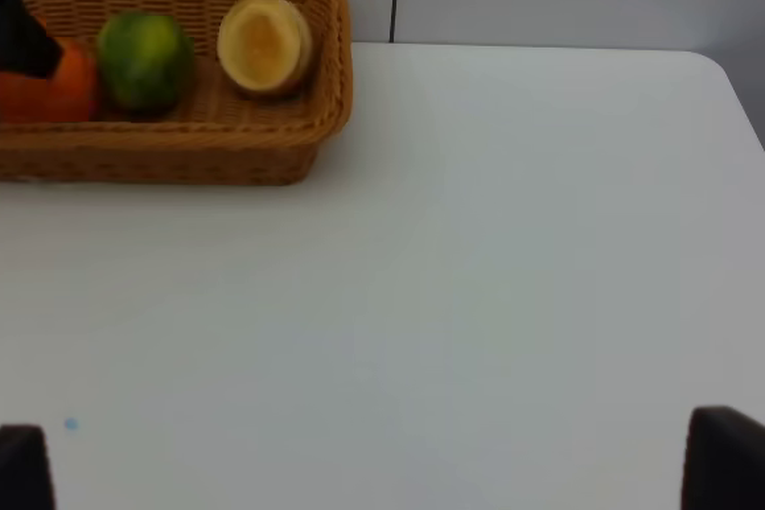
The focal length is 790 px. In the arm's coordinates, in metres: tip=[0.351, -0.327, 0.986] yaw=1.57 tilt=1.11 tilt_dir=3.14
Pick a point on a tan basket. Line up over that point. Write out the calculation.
Tan basket: pixel (219, 136)
Going straight down, the gripper lands: below the picture
Offset right in the picture ≈ -0.074 m
Offset up in the picture ≈ 0.305 m
Picture right, in the arm's axes = (cos(yaw), sin(yaw)) = (cos(1.57), sin(1.57)) = (0.001, 1.000)
Picture up, in the arm's axes = (-sin(yaw), cos(yaw)) = (-1.000, 0.001)
Move = offset right × picture right + offset up × picture up = -0.074 × (0.001, 1.000) + 0.305 × (-1.000, 0.001) = (-0.305, -0.074) m
Target = tip + move = (0.351, -0.327) + (-0.305, -0.074) = (0.046, -0.401) m
Length of the move = √((-0.305)² + (-0.074)²) = 0.314 m
Lined up before the move (within 0.02 m)? 0.314 ≥ 0.02, so no
